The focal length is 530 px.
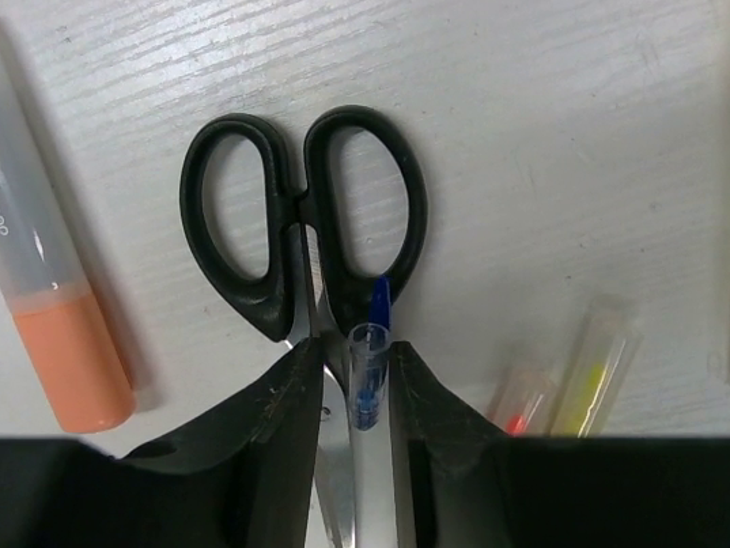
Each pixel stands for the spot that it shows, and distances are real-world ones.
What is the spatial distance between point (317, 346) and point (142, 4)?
0.096 metres

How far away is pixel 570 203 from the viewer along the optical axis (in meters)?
0.133

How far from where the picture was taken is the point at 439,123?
132 millimetres

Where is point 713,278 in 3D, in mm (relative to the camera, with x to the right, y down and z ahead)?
(89, 1, 133)

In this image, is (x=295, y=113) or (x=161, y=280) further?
(x=161, y=280)

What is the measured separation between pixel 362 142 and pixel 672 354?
3.95 inches

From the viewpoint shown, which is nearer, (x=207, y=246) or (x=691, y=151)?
(x=691, y=151)

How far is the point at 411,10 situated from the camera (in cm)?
12.5

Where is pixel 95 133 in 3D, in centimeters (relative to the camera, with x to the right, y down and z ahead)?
(-7.3, -3.8, 14.6)

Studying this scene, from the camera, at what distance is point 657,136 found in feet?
0.411

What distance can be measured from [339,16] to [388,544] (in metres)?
0.160

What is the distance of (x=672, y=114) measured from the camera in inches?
4.86

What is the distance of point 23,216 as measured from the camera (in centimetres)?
14.4

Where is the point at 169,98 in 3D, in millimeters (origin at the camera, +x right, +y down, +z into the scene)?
(-51, -46, 140)

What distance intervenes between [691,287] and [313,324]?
100mm

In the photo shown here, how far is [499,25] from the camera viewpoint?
123mm

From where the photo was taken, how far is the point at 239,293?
0.146 metres

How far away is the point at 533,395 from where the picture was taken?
0.492 feet

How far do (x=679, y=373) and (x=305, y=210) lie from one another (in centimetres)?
11.0

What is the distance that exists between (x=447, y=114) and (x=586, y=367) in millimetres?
78

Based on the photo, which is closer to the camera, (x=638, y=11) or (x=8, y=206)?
(x=638, y=11)
